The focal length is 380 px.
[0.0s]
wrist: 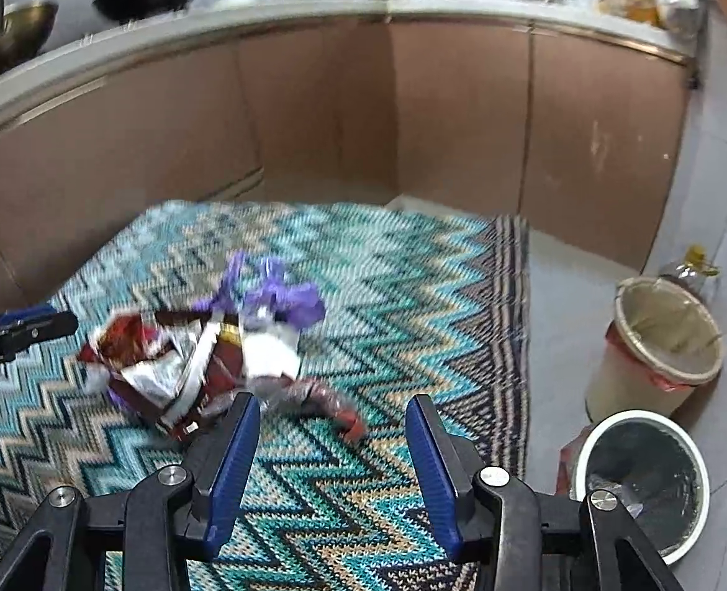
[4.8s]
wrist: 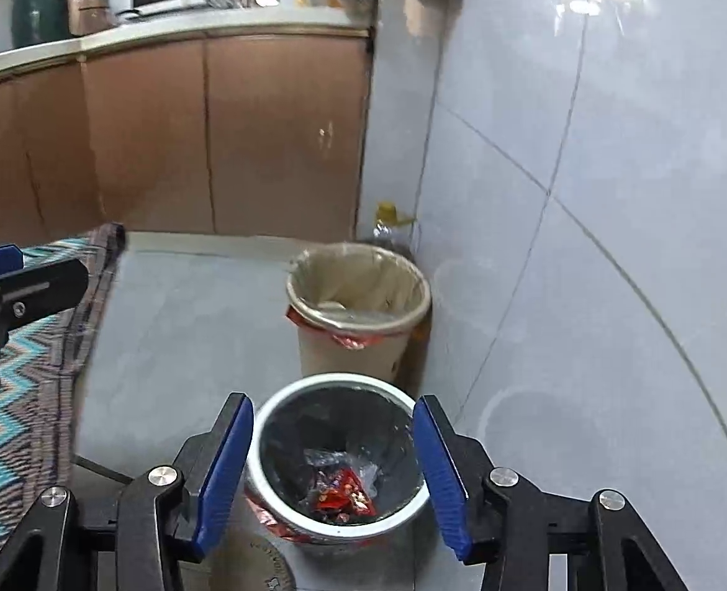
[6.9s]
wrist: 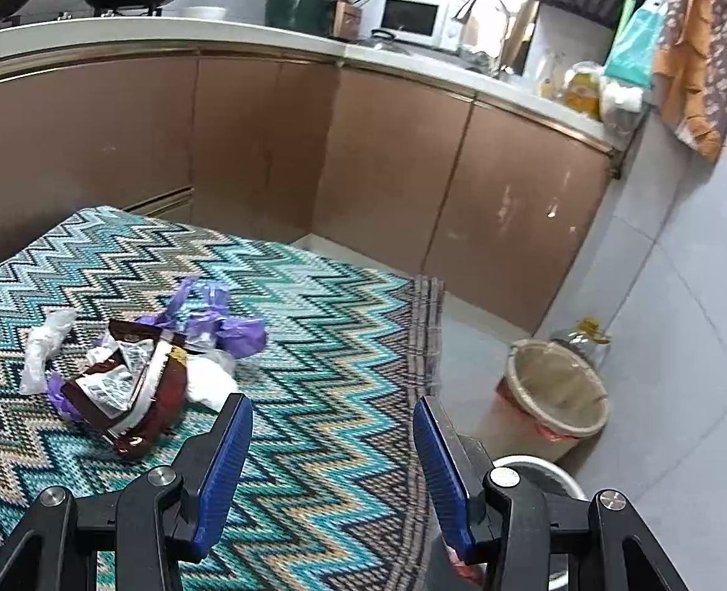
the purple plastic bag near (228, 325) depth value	32.0 cm
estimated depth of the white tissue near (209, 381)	30.9 cm
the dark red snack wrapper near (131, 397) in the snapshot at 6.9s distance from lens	23.9 cm
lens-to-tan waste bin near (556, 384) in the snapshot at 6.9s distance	85.5 cm
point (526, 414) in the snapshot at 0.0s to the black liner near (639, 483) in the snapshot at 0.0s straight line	47.2 cm
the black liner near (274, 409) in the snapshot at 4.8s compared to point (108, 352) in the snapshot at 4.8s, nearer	the black liner near (274, 409) in the snapshot at 4.8s
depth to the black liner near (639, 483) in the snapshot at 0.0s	46.9 cm
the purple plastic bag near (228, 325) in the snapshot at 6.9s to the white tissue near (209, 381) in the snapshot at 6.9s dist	5.3 cm
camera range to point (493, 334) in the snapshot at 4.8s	41.7 cm
